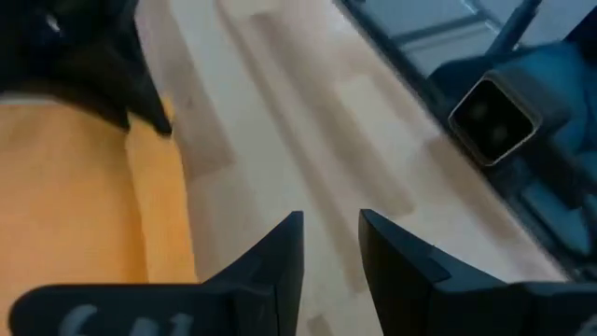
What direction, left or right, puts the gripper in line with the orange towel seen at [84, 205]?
left
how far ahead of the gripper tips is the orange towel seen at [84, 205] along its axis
approx. 4.9 centimetres
